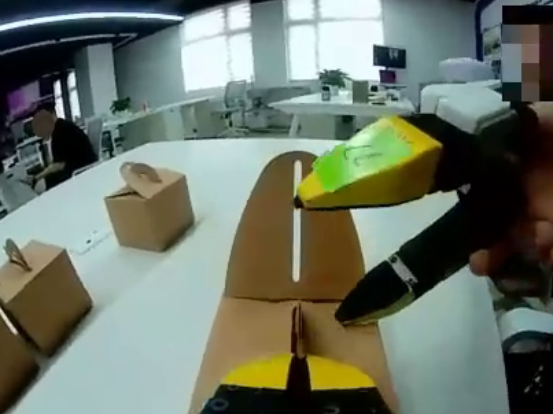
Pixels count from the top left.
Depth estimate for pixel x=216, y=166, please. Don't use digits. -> Seven hundred forty-seven millimetres.
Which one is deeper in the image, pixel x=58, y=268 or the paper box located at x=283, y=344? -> Pixel x=58, y=268.
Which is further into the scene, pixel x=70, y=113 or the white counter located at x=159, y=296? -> Pixel x=70, y=113.
